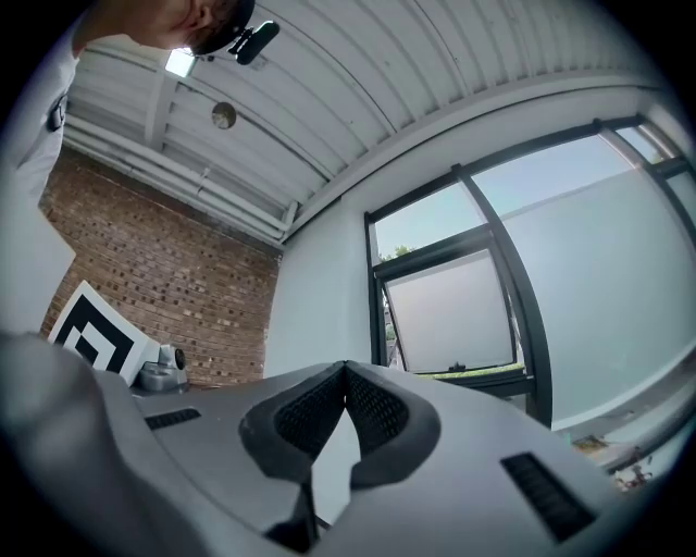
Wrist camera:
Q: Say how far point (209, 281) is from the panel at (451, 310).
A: 206 centimeters.
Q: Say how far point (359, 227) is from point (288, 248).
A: 101 centimeters.
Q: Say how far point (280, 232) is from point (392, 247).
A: 121 centimeters.
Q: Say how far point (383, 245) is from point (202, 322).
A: 178 centimeters.
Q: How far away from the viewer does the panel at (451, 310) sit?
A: 101 centimeters.
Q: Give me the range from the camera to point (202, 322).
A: 116 centimeters.
